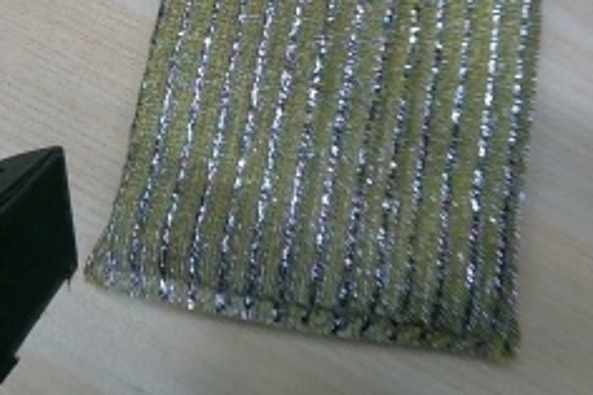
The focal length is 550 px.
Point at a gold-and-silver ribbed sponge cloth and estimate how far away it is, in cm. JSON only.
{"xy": [317, 212], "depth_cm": 12.5}
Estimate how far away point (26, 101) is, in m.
0.13
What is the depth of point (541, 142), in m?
0.13
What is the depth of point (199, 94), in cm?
13.1
